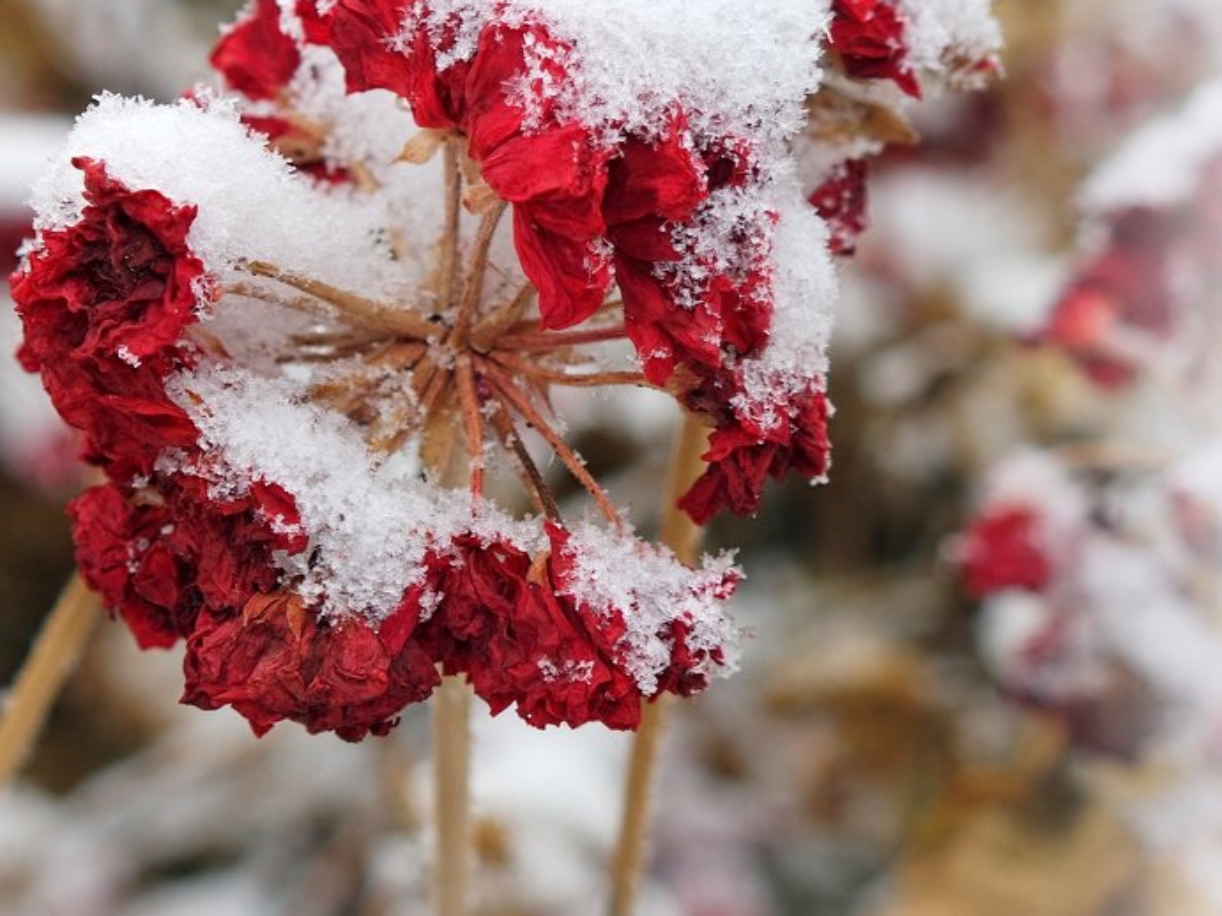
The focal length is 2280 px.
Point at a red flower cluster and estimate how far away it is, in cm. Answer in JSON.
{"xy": [259, 526], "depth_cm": 21.8}
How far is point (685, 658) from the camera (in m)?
0.22
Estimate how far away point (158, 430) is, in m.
0.22
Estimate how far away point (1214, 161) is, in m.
0.34
